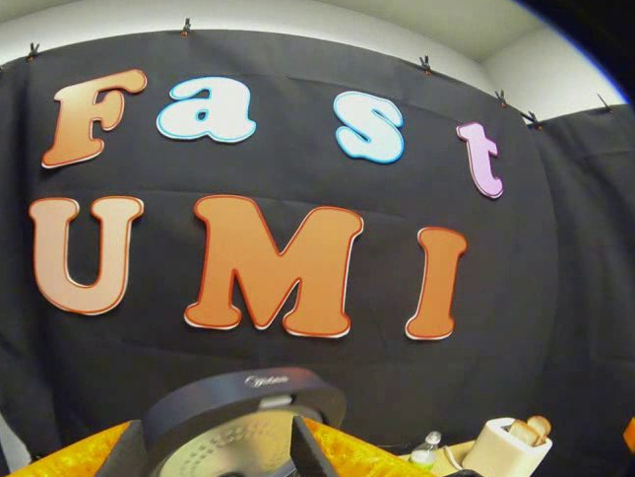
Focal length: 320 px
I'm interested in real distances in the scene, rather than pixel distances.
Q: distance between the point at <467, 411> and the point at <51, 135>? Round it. 149 cm
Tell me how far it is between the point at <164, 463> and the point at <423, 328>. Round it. 70 cm
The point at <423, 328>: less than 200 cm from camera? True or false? true
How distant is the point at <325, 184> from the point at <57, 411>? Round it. 103 cm
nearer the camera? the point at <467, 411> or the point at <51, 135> the point at <51, 135>
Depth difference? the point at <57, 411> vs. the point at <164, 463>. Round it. 37 cm
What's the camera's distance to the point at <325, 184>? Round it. 71 cm
